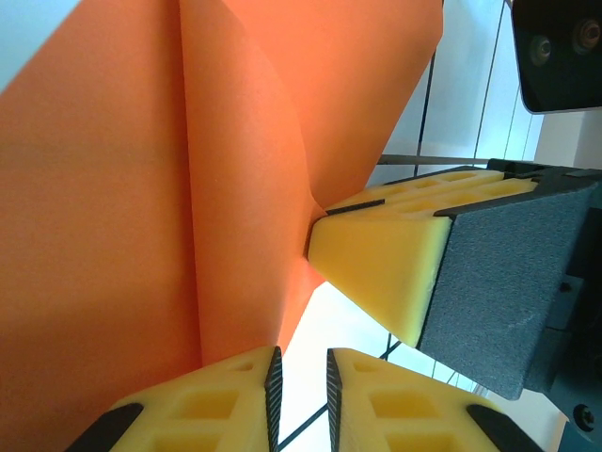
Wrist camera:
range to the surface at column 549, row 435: 57.5cm
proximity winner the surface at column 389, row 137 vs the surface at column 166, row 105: the surface at column 166, row 105
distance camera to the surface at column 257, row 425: 6.3cm
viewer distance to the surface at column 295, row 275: 11.1cm
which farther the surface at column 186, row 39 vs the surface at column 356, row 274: the surface at column 356, row 274
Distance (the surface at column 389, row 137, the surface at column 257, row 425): 11.6cm
